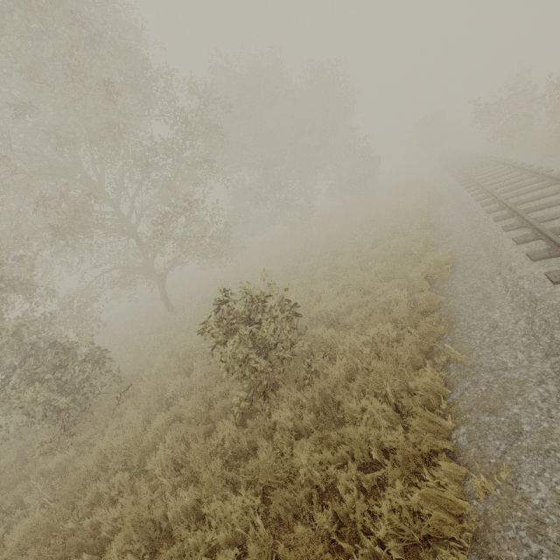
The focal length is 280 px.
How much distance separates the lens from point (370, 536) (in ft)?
9.55

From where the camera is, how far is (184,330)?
12.7 metres

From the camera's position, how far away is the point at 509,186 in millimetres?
10570

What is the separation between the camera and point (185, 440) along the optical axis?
5.85 meters

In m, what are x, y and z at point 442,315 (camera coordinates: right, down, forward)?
(3.30, 0.72, 5.69)

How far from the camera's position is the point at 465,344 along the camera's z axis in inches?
178

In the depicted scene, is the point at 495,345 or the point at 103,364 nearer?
the point at 495,345

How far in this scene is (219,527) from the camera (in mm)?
3645

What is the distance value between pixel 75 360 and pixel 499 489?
10.1 m

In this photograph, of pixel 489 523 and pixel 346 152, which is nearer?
pixel 489 523

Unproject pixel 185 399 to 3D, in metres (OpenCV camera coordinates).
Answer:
(-2.42, 3.05, 7.14)

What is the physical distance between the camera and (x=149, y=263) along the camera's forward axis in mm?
15117

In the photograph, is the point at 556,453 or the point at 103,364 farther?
the point at 103,364

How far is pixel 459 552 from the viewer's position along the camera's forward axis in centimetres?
248

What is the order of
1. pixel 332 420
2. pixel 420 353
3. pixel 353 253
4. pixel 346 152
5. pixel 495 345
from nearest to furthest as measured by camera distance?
pixel 495 345
pixel 332 420
pixel 420 353
pixel 353 253
pixel 346 152

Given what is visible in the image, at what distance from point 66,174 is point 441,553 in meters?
16.8

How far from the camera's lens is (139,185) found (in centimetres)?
1414

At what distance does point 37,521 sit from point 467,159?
27.6m

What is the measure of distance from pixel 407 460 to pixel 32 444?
10553mm

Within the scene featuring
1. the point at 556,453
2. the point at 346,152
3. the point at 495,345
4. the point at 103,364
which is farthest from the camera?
the point at 346,152

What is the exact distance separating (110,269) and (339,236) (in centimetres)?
1302

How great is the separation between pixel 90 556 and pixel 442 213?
1397cm

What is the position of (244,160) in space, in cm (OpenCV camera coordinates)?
(-261, -881, 2066)
